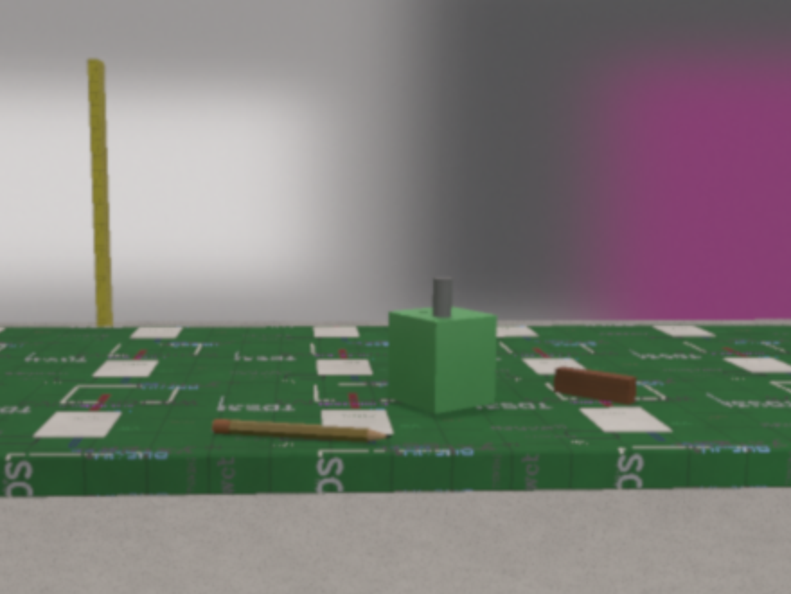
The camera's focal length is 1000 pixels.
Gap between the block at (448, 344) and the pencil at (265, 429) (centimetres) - 9.8 cm
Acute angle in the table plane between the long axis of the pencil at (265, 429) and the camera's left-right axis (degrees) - 9 deg
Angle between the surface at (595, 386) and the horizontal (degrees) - 89 deg
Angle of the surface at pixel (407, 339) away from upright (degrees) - 0 deg
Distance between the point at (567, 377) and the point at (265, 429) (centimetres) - 29.6 cm
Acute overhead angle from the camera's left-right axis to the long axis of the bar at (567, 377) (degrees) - 38 deg
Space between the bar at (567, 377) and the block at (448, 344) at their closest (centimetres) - 7.3 cm
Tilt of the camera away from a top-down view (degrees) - 83 deg
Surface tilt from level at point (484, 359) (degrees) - 90 deg
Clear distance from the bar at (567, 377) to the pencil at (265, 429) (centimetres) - 22.8 cm
